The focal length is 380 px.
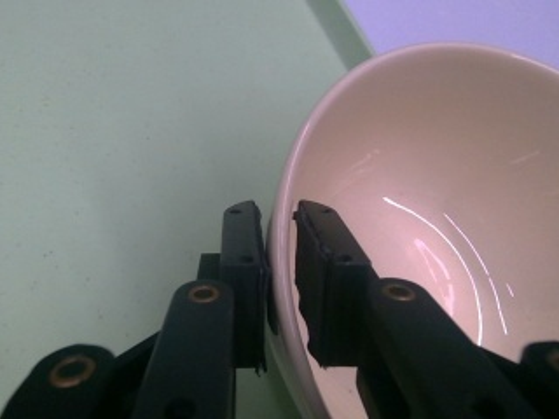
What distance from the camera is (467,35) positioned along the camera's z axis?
21.9 cm

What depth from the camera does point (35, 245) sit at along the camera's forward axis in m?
0.116

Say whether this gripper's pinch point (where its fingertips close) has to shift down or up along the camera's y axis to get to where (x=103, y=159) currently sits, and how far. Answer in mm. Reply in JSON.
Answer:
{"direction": "up", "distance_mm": 25}

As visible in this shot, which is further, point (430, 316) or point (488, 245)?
point (488, 245)

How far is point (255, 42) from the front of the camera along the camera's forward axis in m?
0.171

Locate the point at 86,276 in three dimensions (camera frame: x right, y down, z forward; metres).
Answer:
(-0.063, 0.022, 0.118)

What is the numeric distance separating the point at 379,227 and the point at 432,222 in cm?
2.3

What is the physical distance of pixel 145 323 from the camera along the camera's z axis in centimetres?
11.9

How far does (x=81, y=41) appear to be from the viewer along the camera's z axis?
146 mm

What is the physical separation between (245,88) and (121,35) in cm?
5.6

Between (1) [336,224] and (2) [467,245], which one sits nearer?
(1) [336,224]

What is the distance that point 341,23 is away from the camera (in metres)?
0.178

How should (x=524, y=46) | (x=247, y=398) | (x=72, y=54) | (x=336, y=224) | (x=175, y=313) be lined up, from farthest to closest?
(x=524, y=46) > (x=72, y=54) > (x=247, y=398) > (x=336, y=224) > (x=175, y=313)

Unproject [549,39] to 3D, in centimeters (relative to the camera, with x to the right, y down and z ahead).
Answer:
(15.8, -10.0, 23.8)

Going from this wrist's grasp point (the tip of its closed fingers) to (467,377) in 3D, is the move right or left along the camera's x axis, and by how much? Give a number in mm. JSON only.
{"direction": "right", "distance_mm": 26}

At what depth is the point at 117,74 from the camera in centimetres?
14.6

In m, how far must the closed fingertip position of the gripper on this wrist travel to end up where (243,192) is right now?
0.036

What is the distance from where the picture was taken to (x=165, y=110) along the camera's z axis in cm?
14.6

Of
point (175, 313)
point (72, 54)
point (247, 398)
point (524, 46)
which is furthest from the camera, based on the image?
point (524, 46)

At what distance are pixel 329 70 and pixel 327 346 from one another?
0.136 m

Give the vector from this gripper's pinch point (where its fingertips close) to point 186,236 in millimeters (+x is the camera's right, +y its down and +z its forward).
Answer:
(-31, 3, 19)

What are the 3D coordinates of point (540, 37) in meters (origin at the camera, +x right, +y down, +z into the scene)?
(0.152, -0.101, 0.236)

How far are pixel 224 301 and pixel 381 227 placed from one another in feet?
0.309

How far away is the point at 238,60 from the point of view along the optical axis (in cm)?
16.5

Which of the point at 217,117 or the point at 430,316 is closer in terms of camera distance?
the point at 430,316

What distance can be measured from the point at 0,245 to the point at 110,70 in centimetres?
7.7
